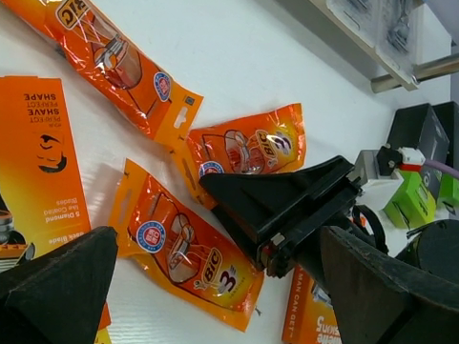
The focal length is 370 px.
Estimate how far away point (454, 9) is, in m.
0.766
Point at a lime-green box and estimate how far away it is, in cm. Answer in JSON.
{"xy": [411, 207], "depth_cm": 53.9}
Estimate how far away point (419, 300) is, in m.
0.076
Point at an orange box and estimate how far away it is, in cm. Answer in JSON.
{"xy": [311, 334], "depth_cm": 41.1}
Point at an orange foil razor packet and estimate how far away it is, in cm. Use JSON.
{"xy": [184, 253], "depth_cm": 32.0}
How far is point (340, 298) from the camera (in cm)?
12.7
